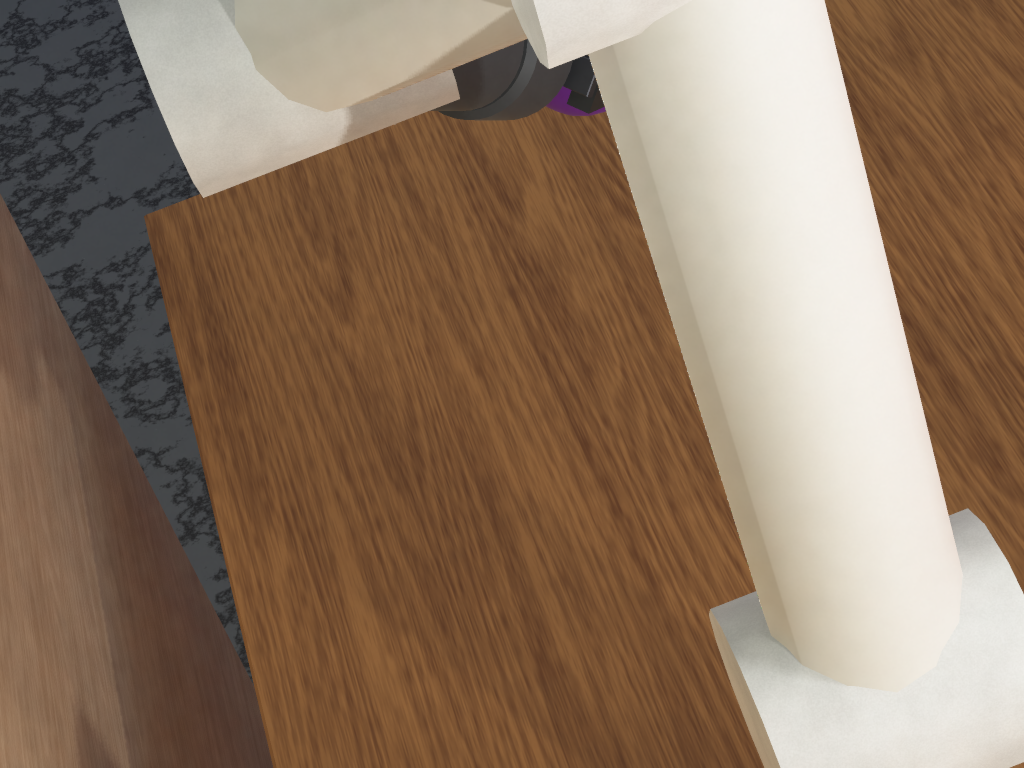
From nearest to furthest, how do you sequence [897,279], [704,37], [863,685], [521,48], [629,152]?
1. [704,37]
2. [629,152]
3. [863,685]
4. [521,48]
5. [897,279]

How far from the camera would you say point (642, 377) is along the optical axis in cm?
141.6

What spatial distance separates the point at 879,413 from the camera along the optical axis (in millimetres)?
853

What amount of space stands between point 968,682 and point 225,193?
86.9cm

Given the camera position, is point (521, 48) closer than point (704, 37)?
No

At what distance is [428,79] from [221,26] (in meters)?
0.083

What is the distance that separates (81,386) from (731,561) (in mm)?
580

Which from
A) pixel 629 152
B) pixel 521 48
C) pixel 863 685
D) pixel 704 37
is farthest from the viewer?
pixel 521 48

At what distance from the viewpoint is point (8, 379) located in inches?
56.16

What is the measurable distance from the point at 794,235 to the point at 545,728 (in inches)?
19.59

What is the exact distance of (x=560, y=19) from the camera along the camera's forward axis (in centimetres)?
72.6

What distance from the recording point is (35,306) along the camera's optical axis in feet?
5.328

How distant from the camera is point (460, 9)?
816 millimetres

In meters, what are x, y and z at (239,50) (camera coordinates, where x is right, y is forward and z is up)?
(-0.103, 0.929, 0.126)

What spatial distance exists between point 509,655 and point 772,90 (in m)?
0.571

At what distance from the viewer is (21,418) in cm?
142.0

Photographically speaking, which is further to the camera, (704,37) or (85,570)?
(85,570)

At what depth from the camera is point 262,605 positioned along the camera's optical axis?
1362 mm

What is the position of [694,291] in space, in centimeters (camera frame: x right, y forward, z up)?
(6.1, 82.0, 3.1)

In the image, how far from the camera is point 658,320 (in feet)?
4.758

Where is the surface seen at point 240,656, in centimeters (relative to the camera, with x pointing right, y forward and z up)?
(-25.3, 229.0, -25.4)
